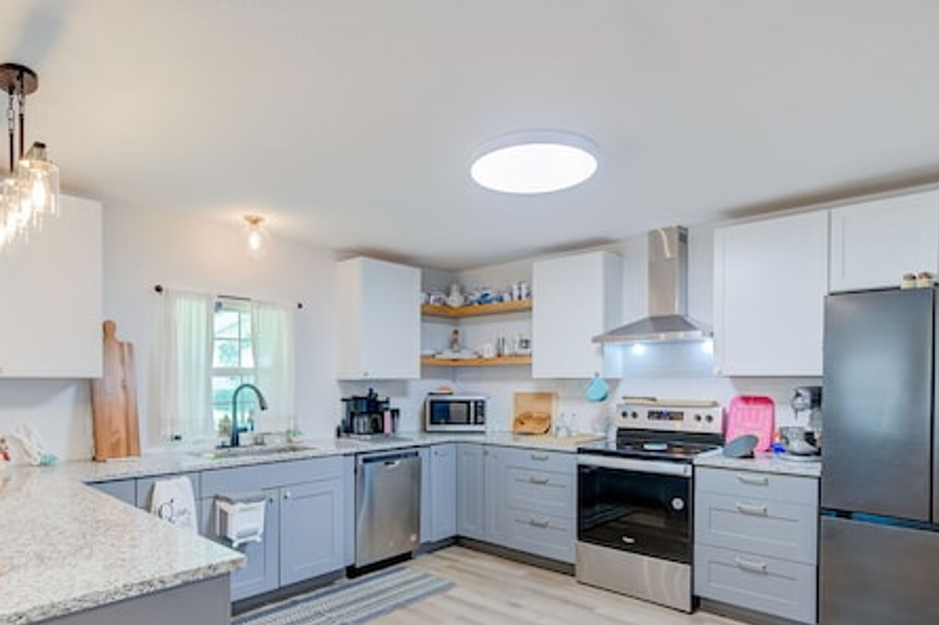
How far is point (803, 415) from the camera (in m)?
3.219
